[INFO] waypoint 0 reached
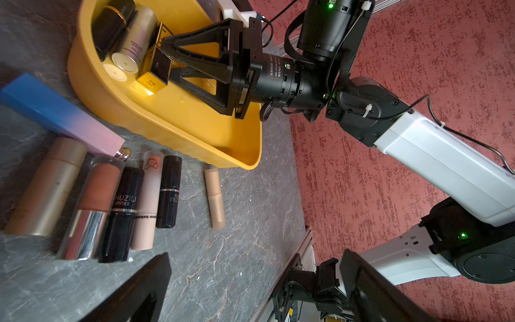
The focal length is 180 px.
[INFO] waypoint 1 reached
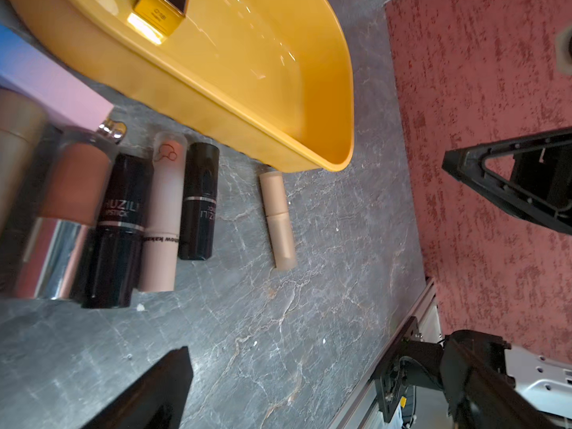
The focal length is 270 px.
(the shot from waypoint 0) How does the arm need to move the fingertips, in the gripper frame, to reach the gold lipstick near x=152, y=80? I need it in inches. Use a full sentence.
The gripper-frame move from the fingertips to the gold lipstick near x=152, y=80 is 4.5 inches to the left, 2.8 inches up and 6.1 inches forward.
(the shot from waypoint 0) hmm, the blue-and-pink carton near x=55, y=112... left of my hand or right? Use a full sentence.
With respect to the fingers, the blue-and-pink carton near x=55, y=112 is located on the left.
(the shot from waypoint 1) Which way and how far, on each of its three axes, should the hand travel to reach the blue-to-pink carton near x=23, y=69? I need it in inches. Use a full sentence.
The end effector reaches the blue-to-pink carton near x=23, y=69 with its fingertips after moving 5.0 inches to the left, 3.4 inches up and 2.6 inches forward.
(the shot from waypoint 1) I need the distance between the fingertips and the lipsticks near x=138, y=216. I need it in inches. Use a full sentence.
The Euclidean distance from the gripper fingertips to the lipsticks near x=138, y=216 is 4.7 inches.
